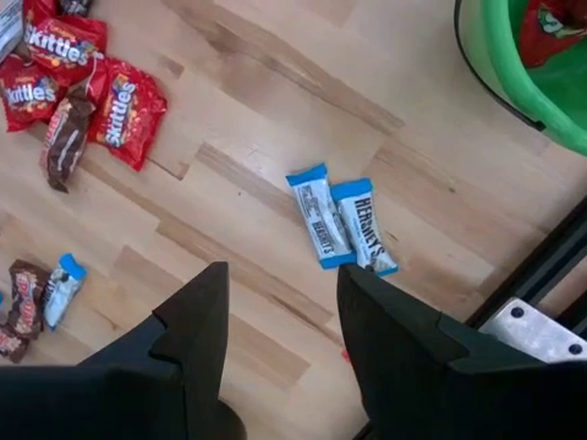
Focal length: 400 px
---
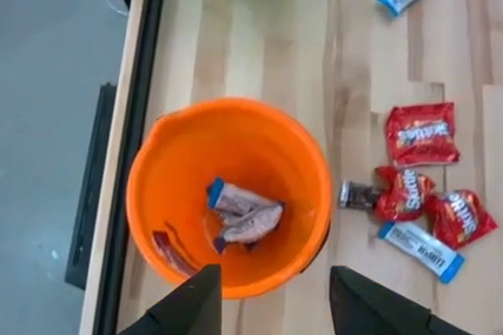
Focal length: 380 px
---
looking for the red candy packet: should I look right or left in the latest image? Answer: right
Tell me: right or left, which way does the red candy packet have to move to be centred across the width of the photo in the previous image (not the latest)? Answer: right
